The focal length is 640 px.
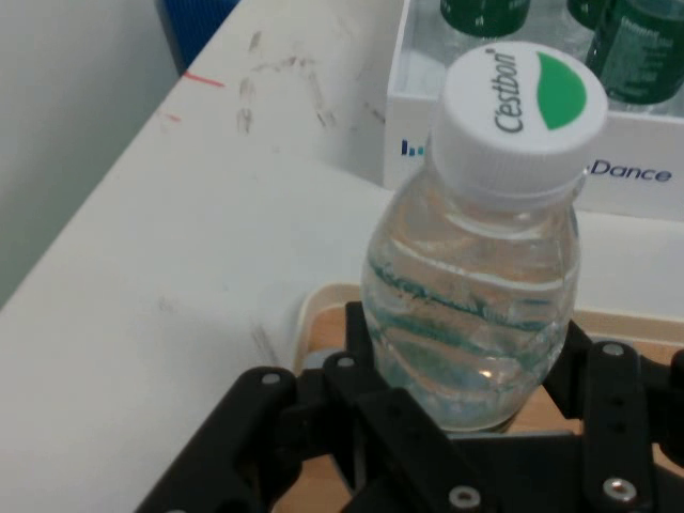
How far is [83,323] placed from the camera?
1.190 ft

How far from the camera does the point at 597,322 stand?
34.8 cm

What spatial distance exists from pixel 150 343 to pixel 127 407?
1.44 inches

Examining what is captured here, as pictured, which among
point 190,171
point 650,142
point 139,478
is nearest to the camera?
point 139,478

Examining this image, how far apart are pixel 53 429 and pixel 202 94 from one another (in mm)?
245

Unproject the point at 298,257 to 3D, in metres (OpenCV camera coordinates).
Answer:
(-0.026, 0.001, 0.384)

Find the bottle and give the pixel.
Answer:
(476, 311)

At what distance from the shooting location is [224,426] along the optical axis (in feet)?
0.406

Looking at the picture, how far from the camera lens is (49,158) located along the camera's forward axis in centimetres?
58.1

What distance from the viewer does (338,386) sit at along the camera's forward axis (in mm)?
136

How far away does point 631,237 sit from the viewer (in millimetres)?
386

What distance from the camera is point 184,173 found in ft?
1.383

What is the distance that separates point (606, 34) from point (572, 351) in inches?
11.17

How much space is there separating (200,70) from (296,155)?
0.110m

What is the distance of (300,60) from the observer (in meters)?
0.478

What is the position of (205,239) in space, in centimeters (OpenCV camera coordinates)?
(-8.3, -1.0, 39.3)

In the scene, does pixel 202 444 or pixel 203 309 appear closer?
pixel 202 444

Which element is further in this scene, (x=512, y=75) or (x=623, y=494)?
(x=512, y=75)
